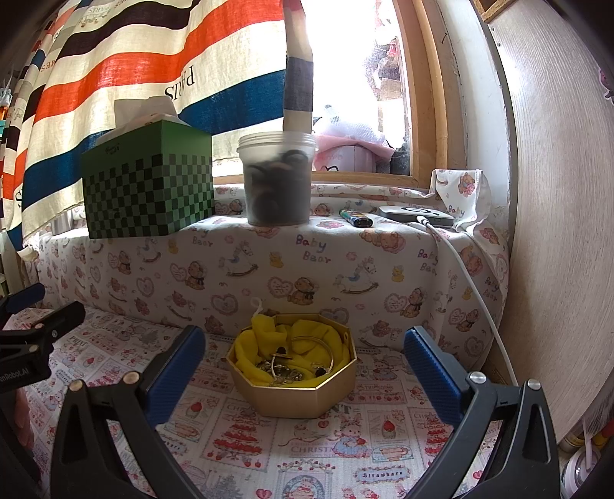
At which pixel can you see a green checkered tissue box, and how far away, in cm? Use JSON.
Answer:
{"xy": [150, 192], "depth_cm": 21.2}

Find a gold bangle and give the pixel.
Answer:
(319,346)

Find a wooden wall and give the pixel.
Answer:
[557,230]

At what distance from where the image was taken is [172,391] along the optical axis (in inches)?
2.47

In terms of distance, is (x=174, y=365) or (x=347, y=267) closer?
(x=174, y=365)

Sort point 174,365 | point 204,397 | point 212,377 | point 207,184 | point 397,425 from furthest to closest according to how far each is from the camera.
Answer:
point 207,184, point 212,377, point 204,397, point 397,425, point 174,365

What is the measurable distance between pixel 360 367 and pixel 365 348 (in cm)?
3.8

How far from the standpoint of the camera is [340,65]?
1.174ft

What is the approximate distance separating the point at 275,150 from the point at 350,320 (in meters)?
0.21

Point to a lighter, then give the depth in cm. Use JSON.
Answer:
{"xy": [357, 220], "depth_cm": 24.8}

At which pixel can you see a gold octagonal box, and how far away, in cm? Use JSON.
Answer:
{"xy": [303, 395], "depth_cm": 15.7}

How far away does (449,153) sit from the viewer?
29.4 cm

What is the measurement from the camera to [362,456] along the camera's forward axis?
5.00 inches

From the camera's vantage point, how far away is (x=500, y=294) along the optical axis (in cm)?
22.0

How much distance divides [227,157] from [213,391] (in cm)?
30.7

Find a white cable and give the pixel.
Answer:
(472,284)

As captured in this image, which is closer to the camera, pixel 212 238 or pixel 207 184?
pixel 212 238

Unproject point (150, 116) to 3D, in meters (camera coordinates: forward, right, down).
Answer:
(0.202, -0.191, -0.176)

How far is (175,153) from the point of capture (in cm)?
22.2

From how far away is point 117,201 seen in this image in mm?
216

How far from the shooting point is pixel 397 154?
393mm

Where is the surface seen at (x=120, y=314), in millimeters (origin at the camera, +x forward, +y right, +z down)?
(299, -312, 94)

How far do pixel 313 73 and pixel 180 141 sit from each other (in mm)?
174
